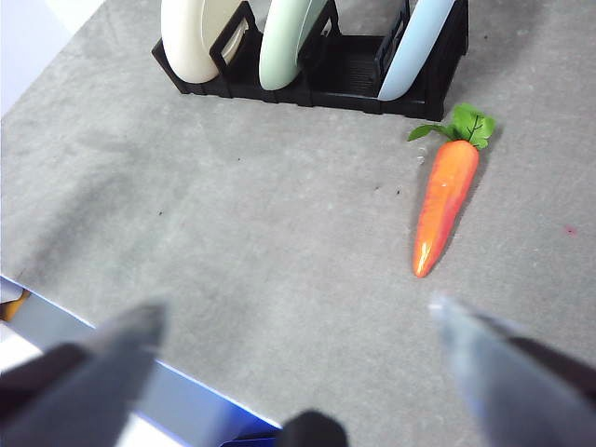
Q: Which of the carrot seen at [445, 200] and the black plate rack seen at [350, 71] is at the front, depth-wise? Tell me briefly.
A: It's the carrot.
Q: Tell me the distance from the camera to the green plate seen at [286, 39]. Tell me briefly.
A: Roughly 0.44 metres.
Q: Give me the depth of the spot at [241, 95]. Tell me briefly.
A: It's roughly 0.60 metres from the lens.
